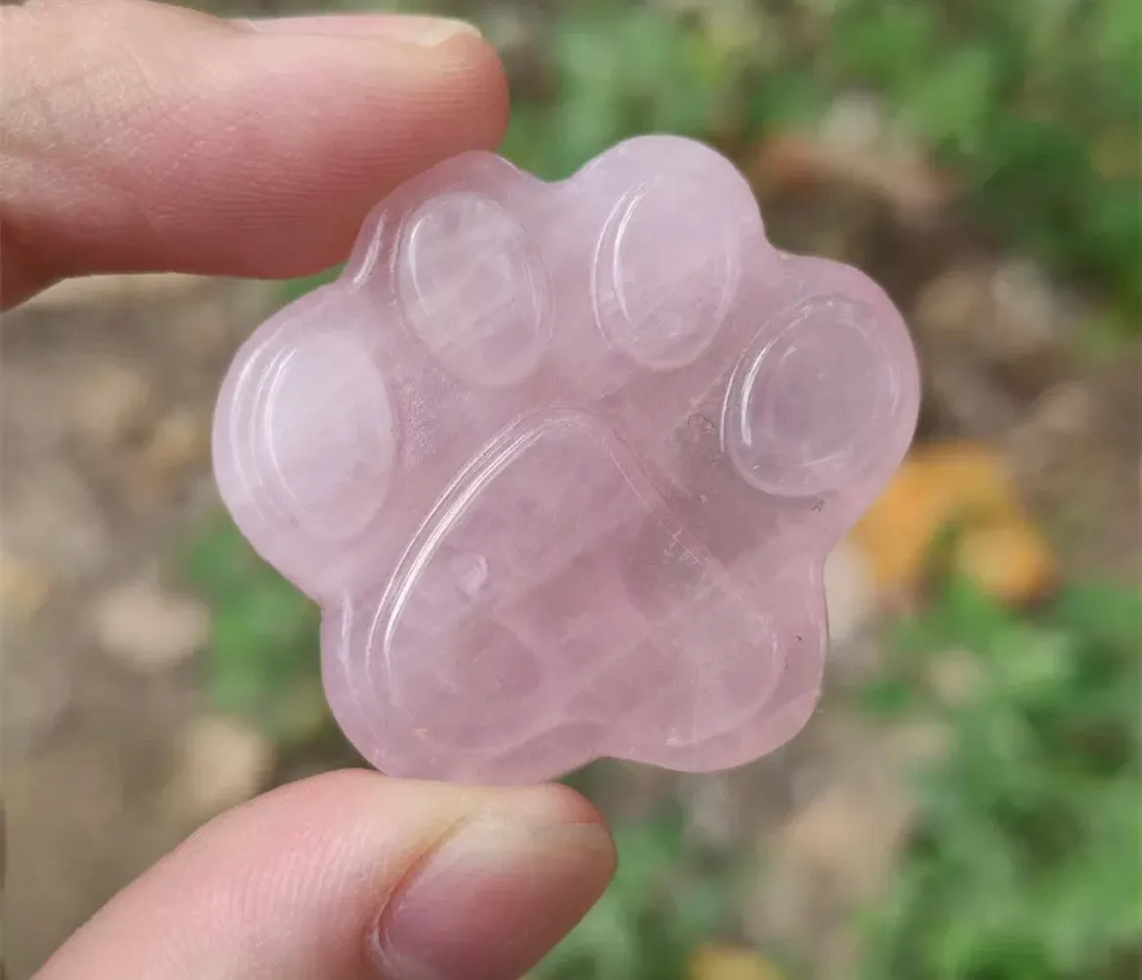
A gripper closing on the pink crystal stone at x=568, y=468 needs an opening of about 4 centimetres.
The pink crystal stone at x=568, y=468 has a depth from the camera of 11 centimetres.
